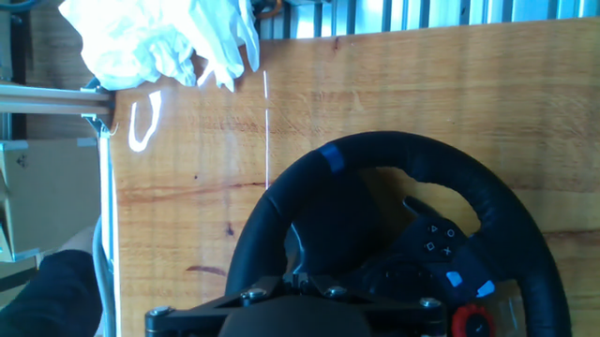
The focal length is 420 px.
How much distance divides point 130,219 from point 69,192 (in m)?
1.142

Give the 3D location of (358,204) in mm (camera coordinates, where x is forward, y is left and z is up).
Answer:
(402, -53, -38)

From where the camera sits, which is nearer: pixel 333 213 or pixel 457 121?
pixel 333 213

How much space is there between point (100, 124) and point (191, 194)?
0.174 m

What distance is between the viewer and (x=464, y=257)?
13.36 inches

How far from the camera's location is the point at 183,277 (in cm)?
59.4

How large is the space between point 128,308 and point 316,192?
1.530 ft

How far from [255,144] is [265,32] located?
138mm

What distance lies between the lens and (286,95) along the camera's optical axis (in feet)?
1.681

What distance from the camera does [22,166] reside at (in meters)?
1.409

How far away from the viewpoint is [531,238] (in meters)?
0.346

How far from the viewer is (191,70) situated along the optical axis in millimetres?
546

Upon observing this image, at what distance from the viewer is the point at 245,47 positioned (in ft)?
1.696

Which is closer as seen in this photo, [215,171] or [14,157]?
[215,171]

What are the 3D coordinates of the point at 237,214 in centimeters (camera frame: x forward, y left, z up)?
(55.3, 8.5, -6.6)

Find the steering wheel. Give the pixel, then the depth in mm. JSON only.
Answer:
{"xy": [420, 244], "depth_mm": 336}

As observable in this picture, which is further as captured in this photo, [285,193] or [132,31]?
[132,31]

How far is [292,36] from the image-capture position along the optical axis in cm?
50.4
